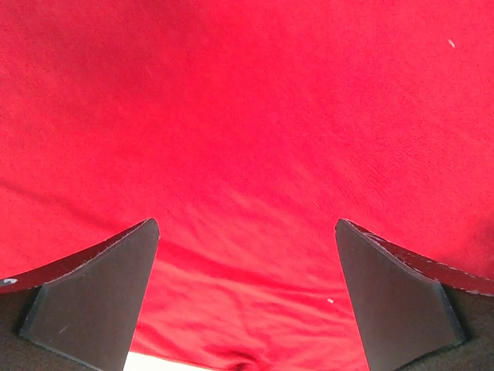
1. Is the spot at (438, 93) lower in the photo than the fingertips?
No.
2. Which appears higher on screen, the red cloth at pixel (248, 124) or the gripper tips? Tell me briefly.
The red cloth at pixel (248, 124) is higher in the picture.
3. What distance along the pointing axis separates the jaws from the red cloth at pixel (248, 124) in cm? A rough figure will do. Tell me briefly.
Close to 9 centimetres.
